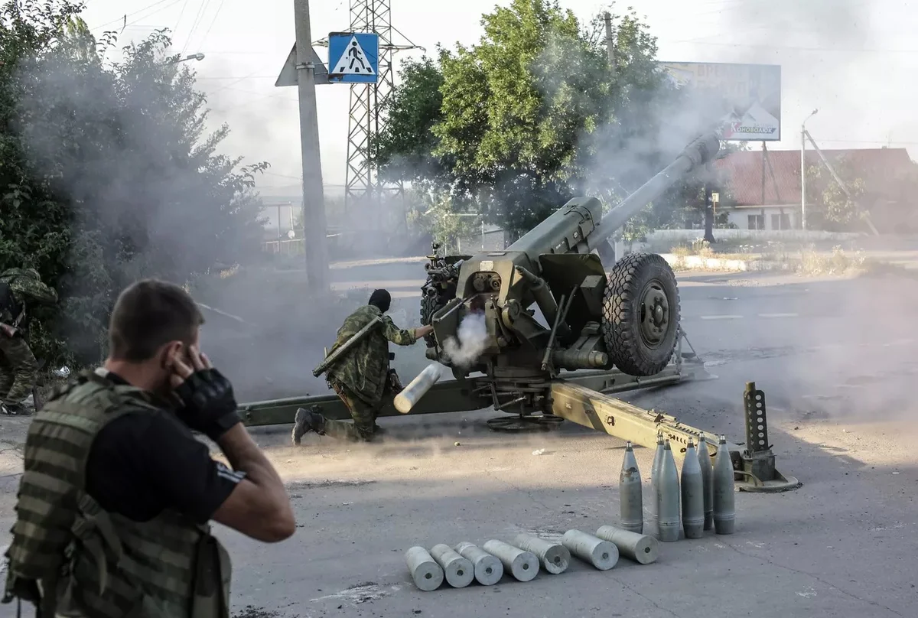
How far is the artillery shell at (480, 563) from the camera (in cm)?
512.9
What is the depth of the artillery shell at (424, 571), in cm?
508.6
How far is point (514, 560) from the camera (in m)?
5.168
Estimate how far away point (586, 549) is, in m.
5.305
